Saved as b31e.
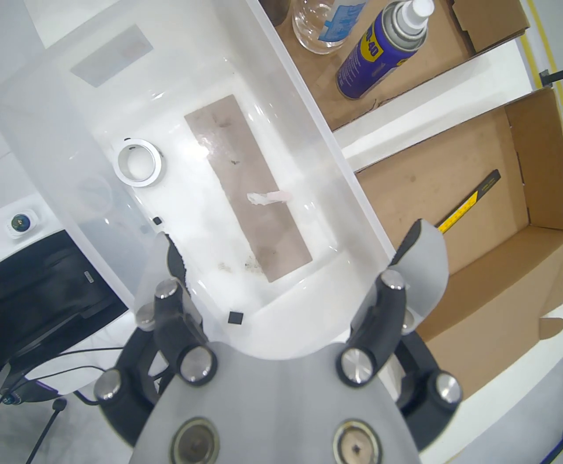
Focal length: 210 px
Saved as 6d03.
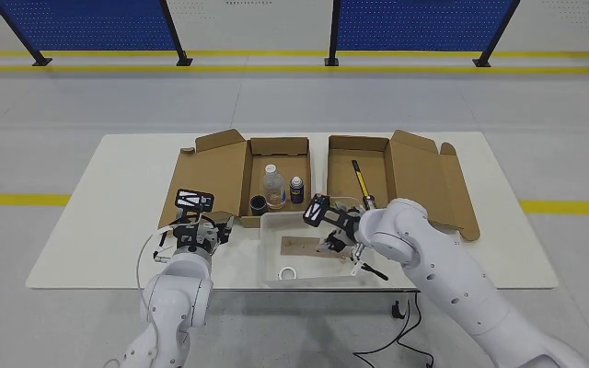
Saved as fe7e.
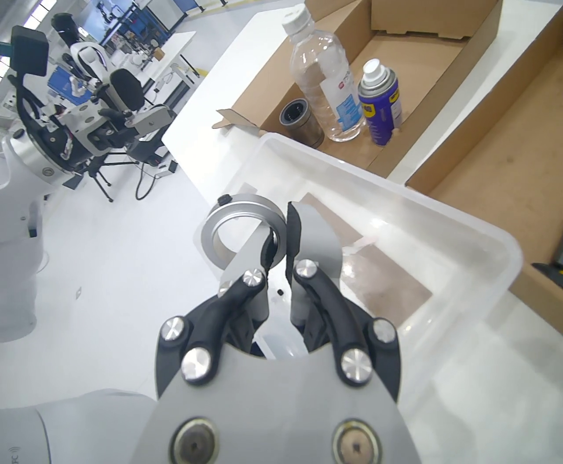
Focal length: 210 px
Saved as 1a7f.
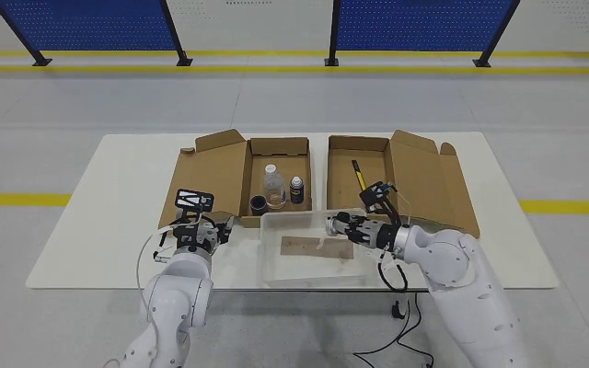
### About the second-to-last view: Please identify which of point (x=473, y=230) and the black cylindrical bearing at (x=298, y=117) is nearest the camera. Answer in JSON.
{"answer": "point (x=473, y=230)"}

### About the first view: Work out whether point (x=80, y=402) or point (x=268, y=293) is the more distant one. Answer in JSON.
{"answer": "point (x=80, y=402)"}

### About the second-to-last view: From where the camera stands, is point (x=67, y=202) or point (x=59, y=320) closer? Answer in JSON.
{"answer": "point (x=59, y=320)"}

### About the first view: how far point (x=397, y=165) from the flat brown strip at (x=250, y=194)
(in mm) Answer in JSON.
{"answer_mm": 194}

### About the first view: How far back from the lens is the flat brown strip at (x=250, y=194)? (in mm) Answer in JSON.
{"answer_mm": 246}

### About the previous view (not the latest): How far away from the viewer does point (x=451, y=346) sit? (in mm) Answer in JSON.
{"answer_mm": 129}

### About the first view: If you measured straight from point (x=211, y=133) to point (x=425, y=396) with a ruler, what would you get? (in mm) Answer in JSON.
{"answer_mm": 258}

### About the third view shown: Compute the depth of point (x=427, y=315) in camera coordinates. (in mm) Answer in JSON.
{"answer_mm": 214}

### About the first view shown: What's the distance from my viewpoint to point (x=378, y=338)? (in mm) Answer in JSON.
{"answer_mm": 66}

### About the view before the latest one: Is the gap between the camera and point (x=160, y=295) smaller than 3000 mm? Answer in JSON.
{"answer": true}

